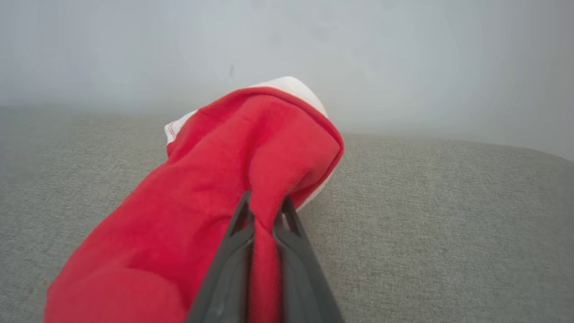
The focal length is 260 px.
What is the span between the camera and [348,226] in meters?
0.156

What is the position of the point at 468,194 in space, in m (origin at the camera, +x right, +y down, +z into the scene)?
(0.129, 0.024, 0.188)

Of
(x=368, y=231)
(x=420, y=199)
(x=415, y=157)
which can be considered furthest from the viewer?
(x=415, y=157)

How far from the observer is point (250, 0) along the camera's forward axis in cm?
33.3

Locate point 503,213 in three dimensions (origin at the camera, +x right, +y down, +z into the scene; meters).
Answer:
(0.150, 0.036, 0.182)

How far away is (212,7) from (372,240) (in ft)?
1.149

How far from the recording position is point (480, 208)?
18.1 centimetres

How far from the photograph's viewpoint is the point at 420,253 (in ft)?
0.493

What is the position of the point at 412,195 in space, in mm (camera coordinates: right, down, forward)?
(85, 23, 179)

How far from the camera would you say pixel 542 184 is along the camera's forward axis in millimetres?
210

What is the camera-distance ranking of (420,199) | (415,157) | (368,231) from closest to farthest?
(368,231)
(420,199)
(415,157)

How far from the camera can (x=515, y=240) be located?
16.7 centimetres

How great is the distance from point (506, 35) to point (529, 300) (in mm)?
335

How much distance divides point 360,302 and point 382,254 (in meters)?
0.031

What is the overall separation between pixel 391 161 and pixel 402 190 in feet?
0.091

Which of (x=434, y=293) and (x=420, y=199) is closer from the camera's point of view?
(x=434, y=293)

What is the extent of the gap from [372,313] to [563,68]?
43.9 centimetres

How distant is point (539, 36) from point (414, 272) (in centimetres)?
37.6

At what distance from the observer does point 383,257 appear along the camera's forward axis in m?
0.145

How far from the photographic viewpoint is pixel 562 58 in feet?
1.102

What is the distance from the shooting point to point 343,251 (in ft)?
0.475

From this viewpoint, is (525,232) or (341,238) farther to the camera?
(525,232)
